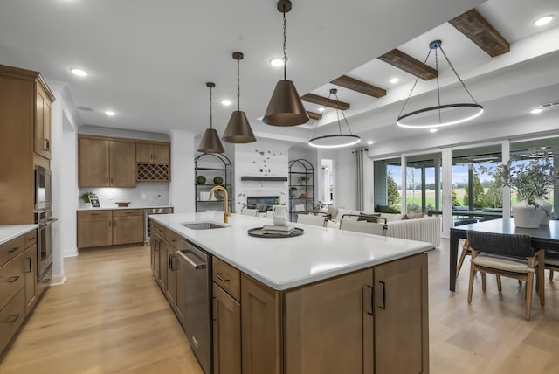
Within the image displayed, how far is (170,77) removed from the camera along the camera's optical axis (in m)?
3.34

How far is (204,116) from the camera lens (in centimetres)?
505

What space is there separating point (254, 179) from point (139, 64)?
433cm

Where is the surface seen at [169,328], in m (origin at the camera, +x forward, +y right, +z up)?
(2.33, -0.96, -1.24)

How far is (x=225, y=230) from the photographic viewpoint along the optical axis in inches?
91.9

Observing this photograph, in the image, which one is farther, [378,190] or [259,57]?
[378,190]

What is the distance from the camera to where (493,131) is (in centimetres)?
545

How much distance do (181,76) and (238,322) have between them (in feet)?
10.1

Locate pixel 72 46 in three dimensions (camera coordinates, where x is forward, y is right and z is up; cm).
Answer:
(263, -204, 138)

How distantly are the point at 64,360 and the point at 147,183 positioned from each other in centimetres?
482

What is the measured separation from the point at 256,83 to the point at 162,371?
10.5ft

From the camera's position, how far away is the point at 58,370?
1804 mm

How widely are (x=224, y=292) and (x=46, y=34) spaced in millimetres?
2861

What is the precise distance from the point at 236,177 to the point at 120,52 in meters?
4.34

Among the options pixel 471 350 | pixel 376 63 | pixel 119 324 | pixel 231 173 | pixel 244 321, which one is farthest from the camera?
pixel 231 173

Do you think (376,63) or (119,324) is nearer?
(119,324)

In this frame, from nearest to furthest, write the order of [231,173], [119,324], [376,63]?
[119,324], [376,63], [231,173]

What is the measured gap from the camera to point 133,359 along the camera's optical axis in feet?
6.27

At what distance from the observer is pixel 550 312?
98.5 inches

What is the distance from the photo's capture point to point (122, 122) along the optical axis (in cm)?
544

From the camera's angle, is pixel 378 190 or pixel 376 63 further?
pixel 378 190

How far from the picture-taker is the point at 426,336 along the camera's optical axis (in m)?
1.56

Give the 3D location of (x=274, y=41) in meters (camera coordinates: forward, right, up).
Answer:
(2.56, -0.05, 1.40)
